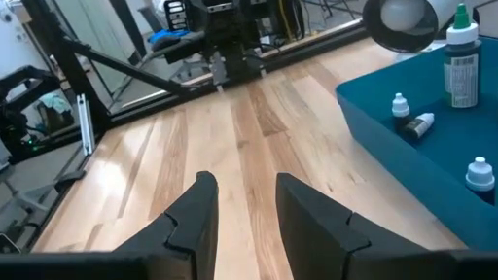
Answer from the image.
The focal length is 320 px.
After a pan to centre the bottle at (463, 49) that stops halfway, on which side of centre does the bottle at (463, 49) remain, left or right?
Right.
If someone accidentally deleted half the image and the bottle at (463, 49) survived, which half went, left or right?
Left.
